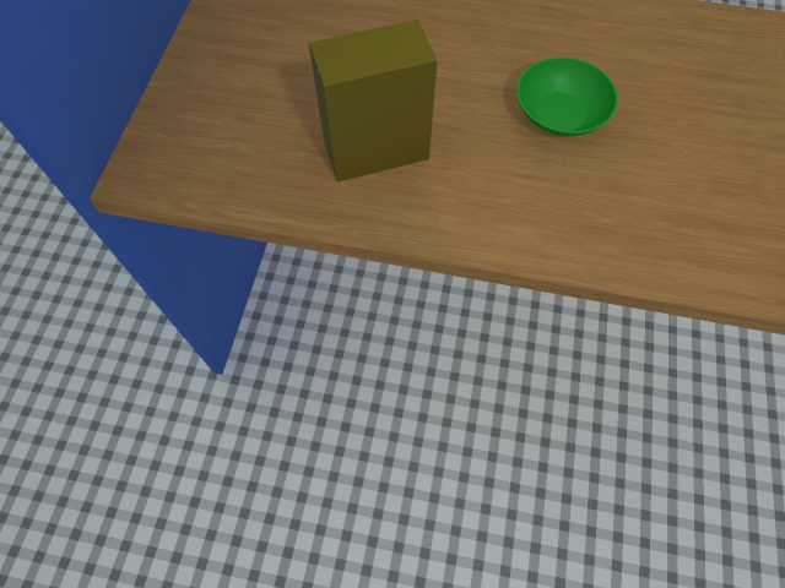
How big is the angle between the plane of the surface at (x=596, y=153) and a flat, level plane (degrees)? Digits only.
0
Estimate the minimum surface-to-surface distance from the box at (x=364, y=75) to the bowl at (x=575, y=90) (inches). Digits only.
5
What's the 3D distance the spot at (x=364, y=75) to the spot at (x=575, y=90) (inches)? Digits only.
13
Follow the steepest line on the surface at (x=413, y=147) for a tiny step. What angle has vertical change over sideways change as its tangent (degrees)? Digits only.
90
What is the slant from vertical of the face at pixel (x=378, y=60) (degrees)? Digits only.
90
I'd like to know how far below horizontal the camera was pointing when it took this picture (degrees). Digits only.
64
